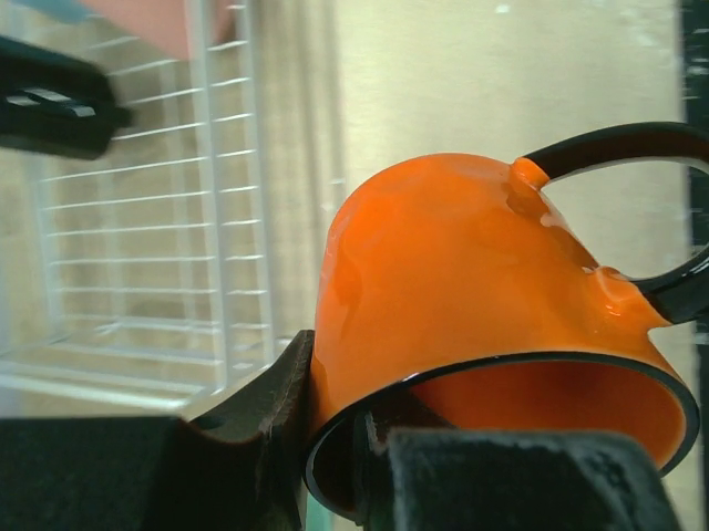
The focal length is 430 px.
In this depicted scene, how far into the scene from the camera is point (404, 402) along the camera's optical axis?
8.5cm

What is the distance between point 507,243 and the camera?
0.302ft

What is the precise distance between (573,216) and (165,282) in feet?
1.197

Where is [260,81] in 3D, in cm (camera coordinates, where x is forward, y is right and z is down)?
(36.0, -8.3, -15.8)

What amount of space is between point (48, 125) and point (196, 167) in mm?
115

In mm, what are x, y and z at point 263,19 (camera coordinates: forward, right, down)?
(353, -80, -207)

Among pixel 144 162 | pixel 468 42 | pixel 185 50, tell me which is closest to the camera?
pixel 468 42

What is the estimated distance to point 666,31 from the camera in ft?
0.836

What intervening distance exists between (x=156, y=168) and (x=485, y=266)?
0.405m

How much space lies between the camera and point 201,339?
1.358 feet

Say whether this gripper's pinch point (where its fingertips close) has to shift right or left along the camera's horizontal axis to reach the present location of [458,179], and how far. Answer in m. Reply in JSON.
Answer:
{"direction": "right", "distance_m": 0.033}

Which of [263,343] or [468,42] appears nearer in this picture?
[468,42]

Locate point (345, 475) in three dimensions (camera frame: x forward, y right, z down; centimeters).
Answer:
(11.7, -0.4, 5.6)

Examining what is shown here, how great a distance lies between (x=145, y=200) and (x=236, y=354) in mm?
177

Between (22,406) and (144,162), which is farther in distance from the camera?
(22,406)

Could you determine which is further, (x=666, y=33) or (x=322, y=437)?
(x=666, y=33)

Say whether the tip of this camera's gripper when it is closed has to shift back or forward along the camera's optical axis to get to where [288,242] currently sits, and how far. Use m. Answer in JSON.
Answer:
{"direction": "forward", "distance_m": 0.218}

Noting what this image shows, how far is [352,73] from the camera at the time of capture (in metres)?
0.330

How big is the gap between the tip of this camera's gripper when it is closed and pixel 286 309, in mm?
233

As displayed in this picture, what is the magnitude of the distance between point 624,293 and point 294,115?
31.4cm

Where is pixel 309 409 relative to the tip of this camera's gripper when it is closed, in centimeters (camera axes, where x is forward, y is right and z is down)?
(-4.8, -0.4, 0.8)

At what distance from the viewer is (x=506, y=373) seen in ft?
0.436

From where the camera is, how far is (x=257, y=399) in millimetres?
87

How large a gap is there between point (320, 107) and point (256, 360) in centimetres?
22.6

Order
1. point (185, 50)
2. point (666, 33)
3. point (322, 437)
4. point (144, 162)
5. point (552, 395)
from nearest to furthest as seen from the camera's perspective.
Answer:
point (322, 437) < point (552, 395) < point (666, 33) < point (185, 50) < point (144, 162)

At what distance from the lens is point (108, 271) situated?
45.2 cm

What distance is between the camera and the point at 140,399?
0.253m
